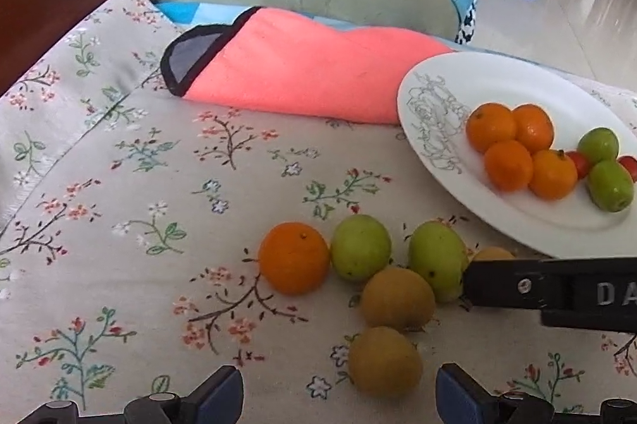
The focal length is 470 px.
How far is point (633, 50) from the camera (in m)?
1.42
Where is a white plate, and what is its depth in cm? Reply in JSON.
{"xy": [437, 96], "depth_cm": 29.7}
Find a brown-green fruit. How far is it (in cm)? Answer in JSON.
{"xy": [398, 299], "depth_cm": 19.3}
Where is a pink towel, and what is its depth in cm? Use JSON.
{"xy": [272, 59], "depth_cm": 28.8}
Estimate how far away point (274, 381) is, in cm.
18.5
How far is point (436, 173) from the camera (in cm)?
24.5
